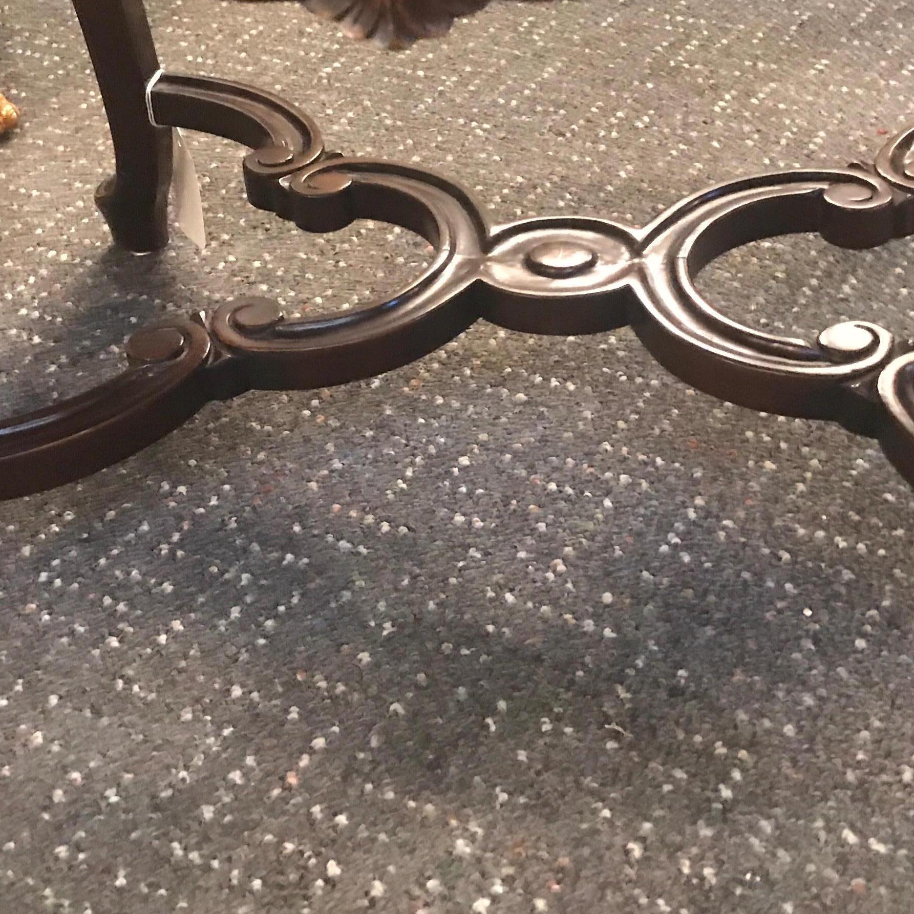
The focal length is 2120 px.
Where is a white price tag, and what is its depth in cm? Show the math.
Pixel: (186, 191)
Opposite edges: (174, 131), (199, 247)
Size in the image = sqrt((199 - 174)^2 + (247 - 131)^2) = 119 px
True size ≈ 5.9 cm
Depth = focal length * true size / size in the image = 2120 * 5.9 / 119 = 105.1 cm
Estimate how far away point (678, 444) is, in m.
0.913
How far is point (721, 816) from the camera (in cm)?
76.7
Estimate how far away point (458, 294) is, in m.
0.839
